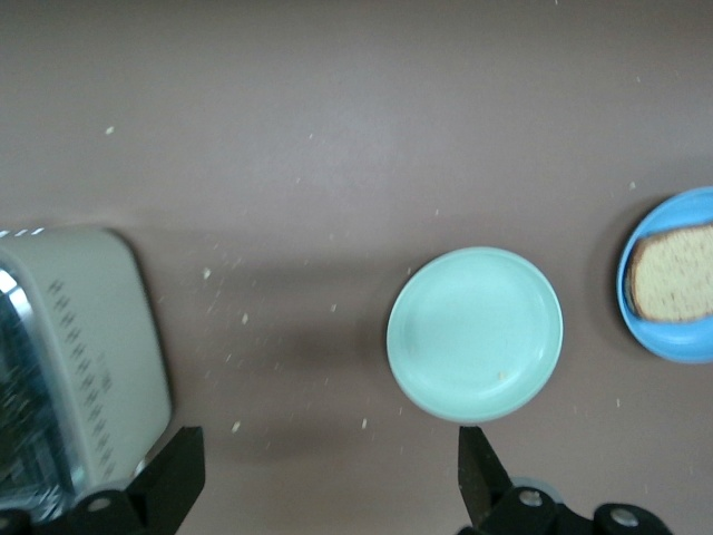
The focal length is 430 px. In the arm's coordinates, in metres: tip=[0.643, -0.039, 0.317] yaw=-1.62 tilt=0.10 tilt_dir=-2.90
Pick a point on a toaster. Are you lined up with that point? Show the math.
Toaster: at (78, 357)
Where the gripper would land: (342, 273)
Gap right in the picture ≈ -0.205 m
Gap up in the picture ≈ -0.031 m
Picture right, in the arm's axes = (cos(yaw), sin(yaw)) = (cos(-1.62), sin(-1.62)) = (-0.049, -0.999)
Picture up, in the arm's axes = (-sin(yaw), cos(yaw)) = (0.999, -0.049)
Move = gap right × picture right + gap up × picture up = -0.205 × (-0.049, -0.999) + (-0.031) × (0.999, -0.049) = (-0.021, 0.206) m
Target = tip + move = (0.643, -0.039) + (-0.021, 0.206) = (0.622, 0.167) m
Length of the move = √((-0.021)² + 0.206²) = 0.207 m
Lined up (within 0.02 m)? 0.207 ≥ 0.02, so no
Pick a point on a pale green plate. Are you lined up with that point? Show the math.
Pale green plate: at (475, 333)
Where the gripper would land: (342, 273)
Gap right in the picture ≈ 0.151 m
Gap up in the picture ≈ -0.074 m
Picture right, in the arm's axes = (cos(yaw), sin(yaw)) = (cos(-1.62), sin(-1.62)) = (-0.049, -0.999)
Picture up, in the arm's axes = (-sin(yaw), cos(yaw)) = (0.999, -0.049)
Move = gap right × picture right + gap up × picture up = 0.151 × (-0.049, -0.999) + (-0.074) × (0.999, -0.049) = (-0.081, -0.147) m
Target = tip + move = (0.643, -0.039) + (-0.081, -0.147) = (0.562, -0.186) m
Length of the move = √((-0.081)² + (-0.147)²) = 0.168 m
Lined up (within 0.02 m)? 0.168 ≥ 0.02, so no
